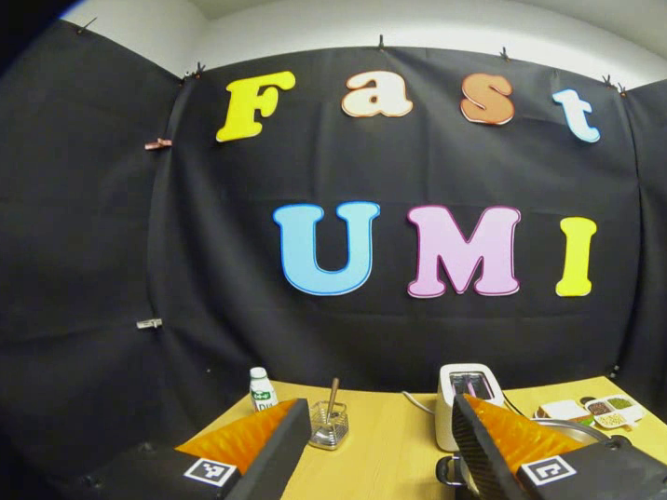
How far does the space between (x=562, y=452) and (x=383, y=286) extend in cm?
82.7

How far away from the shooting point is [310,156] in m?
0.951

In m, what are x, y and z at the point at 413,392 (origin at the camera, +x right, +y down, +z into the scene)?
(0.238, 0.513, 0.818)

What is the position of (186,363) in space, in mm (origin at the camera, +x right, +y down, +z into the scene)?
(-574, 469, 957)

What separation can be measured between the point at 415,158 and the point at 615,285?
0.885m

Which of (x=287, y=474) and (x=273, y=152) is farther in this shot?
(x=273, y=152)

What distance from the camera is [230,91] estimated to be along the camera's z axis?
3.467 ft

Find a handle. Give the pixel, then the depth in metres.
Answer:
[442,470], 0.342 metres

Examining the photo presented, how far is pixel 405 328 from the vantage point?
848mm

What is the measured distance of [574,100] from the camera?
0.741 m

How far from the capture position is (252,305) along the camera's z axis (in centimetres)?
95.5

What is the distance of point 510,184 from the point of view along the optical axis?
0.808 m

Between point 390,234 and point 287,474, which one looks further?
point 390,234

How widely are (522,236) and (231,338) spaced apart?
104.4 centimetres

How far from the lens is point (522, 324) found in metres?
0.770

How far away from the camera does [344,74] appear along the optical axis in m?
0.957

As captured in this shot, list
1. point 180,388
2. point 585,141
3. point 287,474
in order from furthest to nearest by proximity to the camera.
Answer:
point 180,388
point 585,141
point 287,474

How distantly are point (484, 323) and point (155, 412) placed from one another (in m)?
1.232
